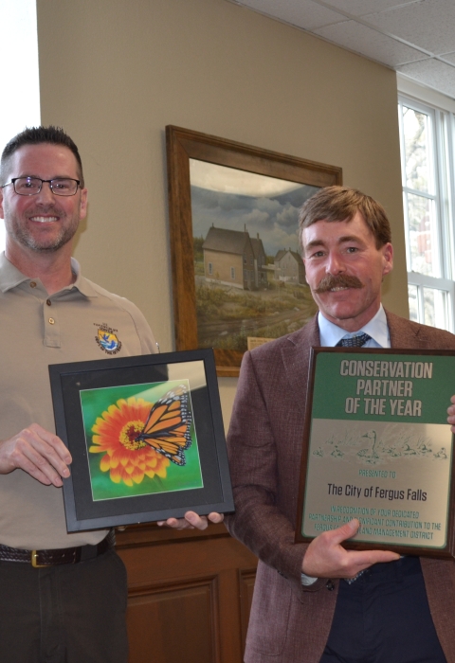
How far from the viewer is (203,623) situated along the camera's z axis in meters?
3.00

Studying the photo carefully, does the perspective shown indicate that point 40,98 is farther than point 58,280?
Yes

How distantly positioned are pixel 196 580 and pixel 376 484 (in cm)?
154

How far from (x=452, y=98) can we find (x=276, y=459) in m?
4.49

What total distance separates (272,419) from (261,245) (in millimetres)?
2039

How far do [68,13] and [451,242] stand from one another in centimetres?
331

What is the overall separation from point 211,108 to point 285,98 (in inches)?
20.8

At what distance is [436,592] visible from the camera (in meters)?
1.68

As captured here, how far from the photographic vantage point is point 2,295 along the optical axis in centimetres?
190

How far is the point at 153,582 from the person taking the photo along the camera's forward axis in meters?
2.89

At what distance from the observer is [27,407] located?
5.91ft

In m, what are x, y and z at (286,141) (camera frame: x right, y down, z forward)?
(0.28, -0.91, 4.04)

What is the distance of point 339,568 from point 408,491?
0.21 m

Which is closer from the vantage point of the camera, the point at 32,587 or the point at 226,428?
the point at 32,587

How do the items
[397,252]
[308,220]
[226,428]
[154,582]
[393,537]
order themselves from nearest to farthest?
[393,537], [308,220], [154,582], [226,428], [397,252]

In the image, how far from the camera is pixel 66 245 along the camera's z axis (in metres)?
1.97

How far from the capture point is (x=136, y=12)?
3400 millimetres

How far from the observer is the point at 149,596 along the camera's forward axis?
289 centimetres

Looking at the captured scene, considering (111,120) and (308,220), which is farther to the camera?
(111,120)

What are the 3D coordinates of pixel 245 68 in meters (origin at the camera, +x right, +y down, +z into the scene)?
(0.08, -1.21, 3.87)

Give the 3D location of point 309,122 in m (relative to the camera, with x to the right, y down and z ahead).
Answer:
(0.41, -1.04, 4.17)

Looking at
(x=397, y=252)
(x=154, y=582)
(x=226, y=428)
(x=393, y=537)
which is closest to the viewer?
(x=393, y=537)

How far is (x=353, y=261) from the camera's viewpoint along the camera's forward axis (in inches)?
74.0
